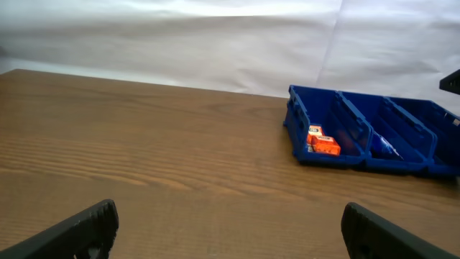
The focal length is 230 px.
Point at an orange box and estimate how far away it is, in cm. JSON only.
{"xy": [325, 144], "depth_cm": 37.2}
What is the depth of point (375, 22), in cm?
51.4
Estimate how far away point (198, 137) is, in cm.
42.7
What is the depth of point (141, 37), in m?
0.56
